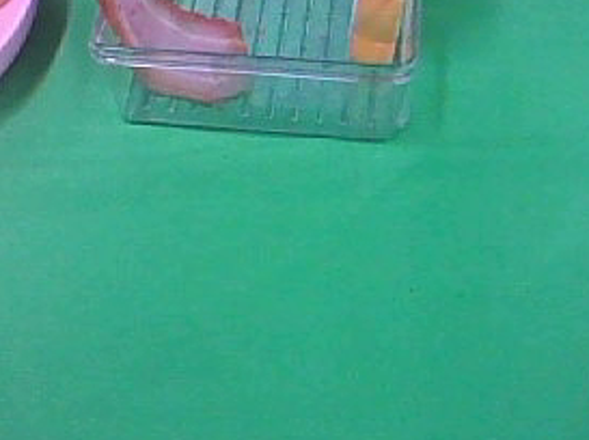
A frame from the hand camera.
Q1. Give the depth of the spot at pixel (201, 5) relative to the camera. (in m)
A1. 0.503m

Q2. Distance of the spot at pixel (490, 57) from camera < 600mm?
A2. yes

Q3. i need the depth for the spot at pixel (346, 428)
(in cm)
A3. 37.6cm

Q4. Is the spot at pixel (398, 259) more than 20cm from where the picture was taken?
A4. yes

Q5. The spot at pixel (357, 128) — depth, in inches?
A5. 17.8in

